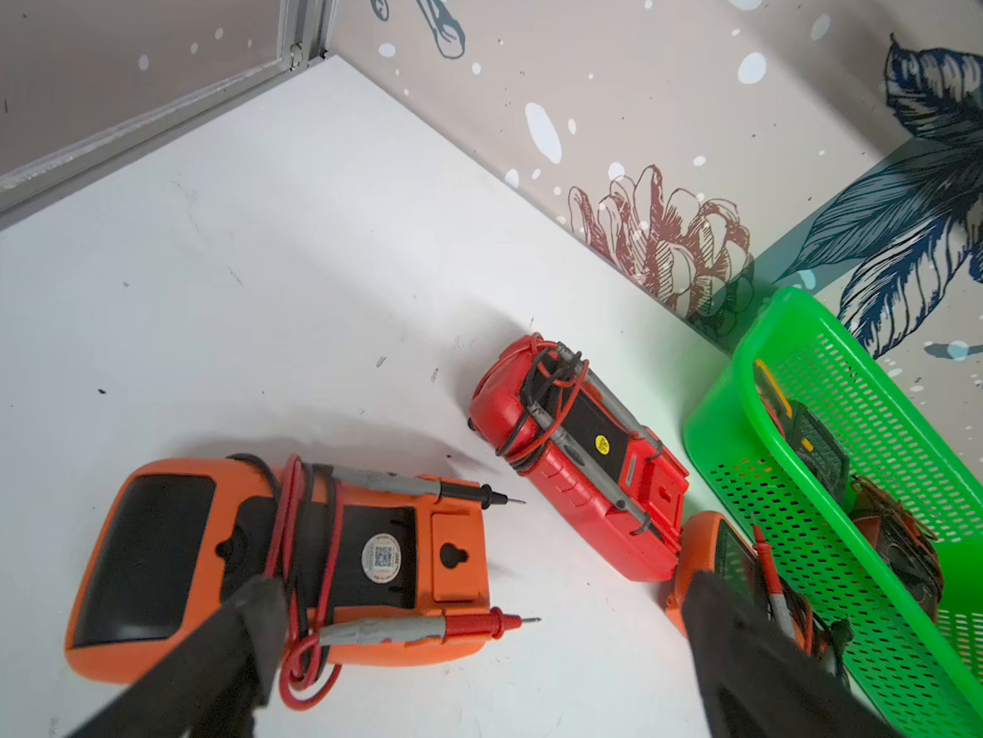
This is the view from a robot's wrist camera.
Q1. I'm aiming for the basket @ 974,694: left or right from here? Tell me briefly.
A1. The basket @ 974,694 lies to the gripper's right.

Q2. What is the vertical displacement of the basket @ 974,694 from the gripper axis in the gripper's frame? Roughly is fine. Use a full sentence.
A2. The up/down move of the end effector in its own frame that lines it up with the basket @ 974,694 is 221 millimeters down.

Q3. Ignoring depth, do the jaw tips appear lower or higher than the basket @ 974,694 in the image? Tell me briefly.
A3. The jaw tips are higher in the image.

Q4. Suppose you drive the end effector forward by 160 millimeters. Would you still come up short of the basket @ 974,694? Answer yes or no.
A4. No.

